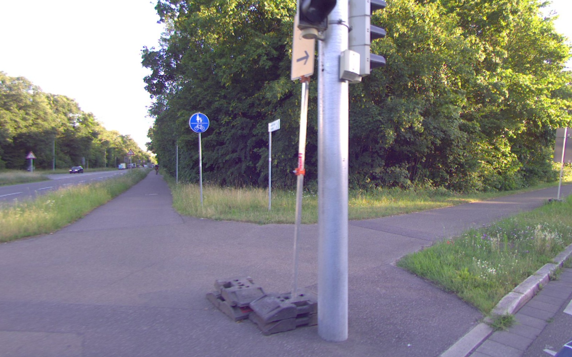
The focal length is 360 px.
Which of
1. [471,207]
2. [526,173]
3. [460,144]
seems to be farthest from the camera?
[526,173]

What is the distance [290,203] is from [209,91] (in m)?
11.5

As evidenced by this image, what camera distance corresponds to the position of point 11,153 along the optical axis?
237ft

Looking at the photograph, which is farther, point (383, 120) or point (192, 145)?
point (192, 145)

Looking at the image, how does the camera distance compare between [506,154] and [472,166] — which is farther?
[506,154]

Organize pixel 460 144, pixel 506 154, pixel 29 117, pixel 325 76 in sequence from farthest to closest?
pixel 29 117 → pixel 506 154 → pixel 460 144 → pixel 325 76

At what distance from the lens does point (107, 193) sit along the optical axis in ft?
51.1

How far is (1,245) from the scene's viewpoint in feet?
21.6

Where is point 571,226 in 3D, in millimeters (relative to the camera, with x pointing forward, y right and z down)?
(8189, 6601, 1075)

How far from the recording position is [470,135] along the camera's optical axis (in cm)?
1773

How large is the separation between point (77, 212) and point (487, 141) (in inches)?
792

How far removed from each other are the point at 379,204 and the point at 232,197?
4939 mm

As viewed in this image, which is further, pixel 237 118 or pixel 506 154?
pixel 506 154

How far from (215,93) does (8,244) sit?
14863mm

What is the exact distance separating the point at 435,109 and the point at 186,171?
15.7 m

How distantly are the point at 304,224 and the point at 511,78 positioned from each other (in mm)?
17249

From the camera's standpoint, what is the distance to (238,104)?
58.6ft

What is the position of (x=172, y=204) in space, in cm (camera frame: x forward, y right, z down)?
(1176, -371, 81)

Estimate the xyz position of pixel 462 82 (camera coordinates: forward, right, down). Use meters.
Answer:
(21.04, 10.56, -5.52)

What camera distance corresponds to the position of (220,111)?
19796 millimetres

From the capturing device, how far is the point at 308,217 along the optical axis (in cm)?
924

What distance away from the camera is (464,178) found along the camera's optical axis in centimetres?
1858

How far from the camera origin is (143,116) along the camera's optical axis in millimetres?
33219
